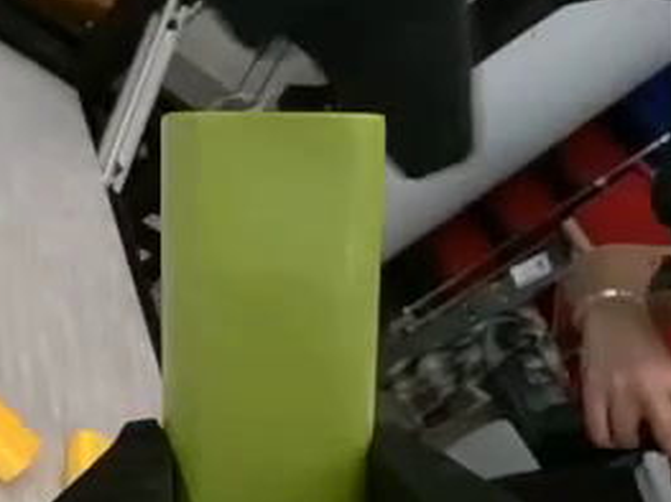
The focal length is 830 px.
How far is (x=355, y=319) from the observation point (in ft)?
0.32

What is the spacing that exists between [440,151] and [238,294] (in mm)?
44

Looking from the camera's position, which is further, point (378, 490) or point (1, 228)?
point (1, 228)

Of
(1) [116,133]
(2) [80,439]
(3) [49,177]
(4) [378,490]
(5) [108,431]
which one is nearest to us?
(4) [378,490]

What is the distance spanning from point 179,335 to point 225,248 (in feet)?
0.04

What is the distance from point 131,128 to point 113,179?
0.04 m

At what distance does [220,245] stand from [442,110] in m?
0.05

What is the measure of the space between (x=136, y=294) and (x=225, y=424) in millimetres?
457

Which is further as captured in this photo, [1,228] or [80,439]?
[1,228]

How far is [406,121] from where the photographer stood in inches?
4.96

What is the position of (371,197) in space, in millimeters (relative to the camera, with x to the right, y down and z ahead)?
(3, -6, 96)

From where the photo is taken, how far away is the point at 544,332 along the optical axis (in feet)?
7.68

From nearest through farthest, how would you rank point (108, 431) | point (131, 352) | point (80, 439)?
point (80, 439) → point (108, 431) → point (131, 352)

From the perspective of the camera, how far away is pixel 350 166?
9.5 centimetres

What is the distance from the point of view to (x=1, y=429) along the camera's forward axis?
331 millimetres

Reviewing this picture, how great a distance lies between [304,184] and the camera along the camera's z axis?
0.310 ft

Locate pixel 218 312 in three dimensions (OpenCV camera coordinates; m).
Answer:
(-0.014, 0.007, 0.094)

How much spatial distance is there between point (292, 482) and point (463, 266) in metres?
3.52

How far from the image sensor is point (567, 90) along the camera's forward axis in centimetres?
315.3

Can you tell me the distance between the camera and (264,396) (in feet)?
0.31

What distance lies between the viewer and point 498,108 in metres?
3.15

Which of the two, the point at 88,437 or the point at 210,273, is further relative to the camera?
the point at 88,437

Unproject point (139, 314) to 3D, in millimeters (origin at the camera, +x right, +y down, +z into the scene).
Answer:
(-127, 41, 522)
